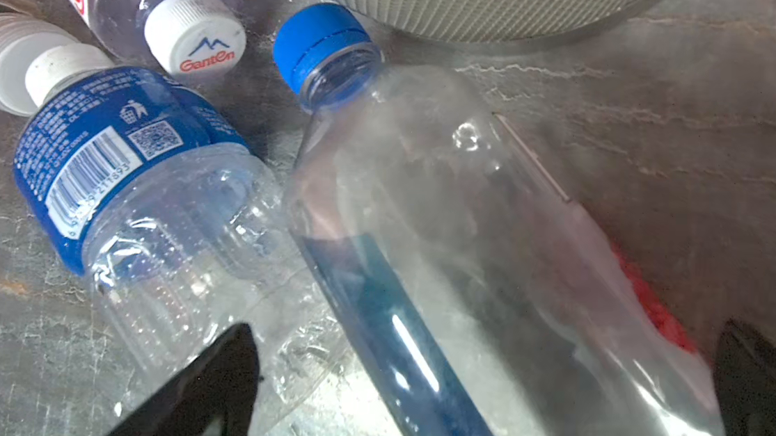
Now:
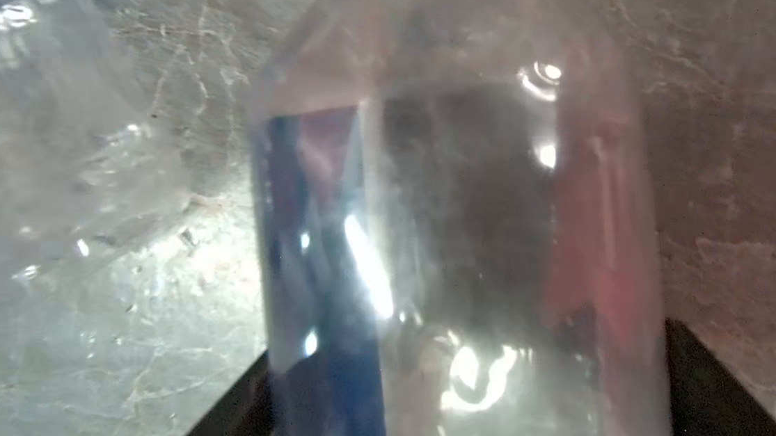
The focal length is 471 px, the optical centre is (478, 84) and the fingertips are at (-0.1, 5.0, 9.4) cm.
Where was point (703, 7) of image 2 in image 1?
[666, 261]
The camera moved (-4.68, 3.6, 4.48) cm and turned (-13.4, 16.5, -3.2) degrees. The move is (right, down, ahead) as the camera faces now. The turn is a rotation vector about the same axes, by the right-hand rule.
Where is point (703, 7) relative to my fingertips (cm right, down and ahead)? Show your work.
Match in image 1: (666, 261)
Lens distortion: small
Corrected for the turn = (666, 261) rotated by (13.4, -16.5, 3.2) degrees = (509, 141)
Parallax in x = 509 − 703 = -194 px
Pixels from centre = 509 − 478 = 31 px
Depth = (focal length × move right − pixels from centre × move ahead) / parallax = (471 × (-4.68) − 31 × 4.48) / (-194) = (-2204.28 − 138.88) / (-194) = -2343.16 / (-194) = 12.1 cm
Right of the camera = (x − centre x) × depth / focal length = (703 − 478) × 12.1 / 471 = 5.8 cm
Down from the camera = (y − centre y) × depth / focal length = (7 − 84) × 12.1 / 471 = -2.0 cm
From the fingertips = (right, down, depth) − fingertips = (5.8, -2.0, 12.1) − (-0.1, 5.0, 9.4) = (5.9, -7.0, 2.7) cm
Between the fingers? no
